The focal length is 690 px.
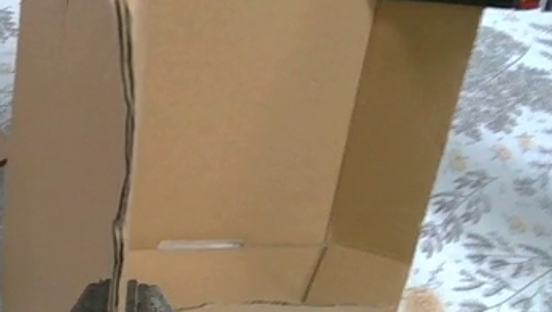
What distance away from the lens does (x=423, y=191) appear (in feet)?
1.442

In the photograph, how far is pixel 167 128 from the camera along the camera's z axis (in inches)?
14.64

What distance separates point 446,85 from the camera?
419 millimetres

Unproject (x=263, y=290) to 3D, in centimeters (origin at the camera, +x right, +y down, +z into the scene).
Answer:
(-0.9, 8.5, 43.4)

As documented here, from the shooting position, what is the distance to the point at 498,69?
0.665 metres

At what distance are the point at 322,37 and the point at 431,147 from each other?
0.096 metres

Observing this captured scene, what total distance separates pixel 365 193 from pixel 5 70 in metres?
0.274

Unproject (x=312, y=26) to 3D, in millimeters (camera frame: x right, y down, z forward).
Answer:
(17, -70, 390)

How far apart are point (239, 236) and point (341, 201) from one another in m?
0.069

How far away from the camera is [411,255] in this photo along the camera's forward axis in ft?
1.474

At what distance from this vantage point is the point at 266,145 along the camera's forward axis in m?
0.409

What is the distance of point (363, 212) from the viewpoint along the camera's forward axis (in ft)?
1.466

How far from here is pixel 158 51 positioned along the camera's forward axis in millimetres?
348

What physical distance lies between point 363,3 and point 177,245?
0.173 m

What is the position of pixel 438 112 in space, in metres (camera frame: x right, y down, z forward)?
(0.090, -0.024, 0.424)

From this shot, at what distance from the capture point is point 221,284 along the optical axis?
421mm

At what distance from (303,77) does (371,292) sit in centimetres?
14.4
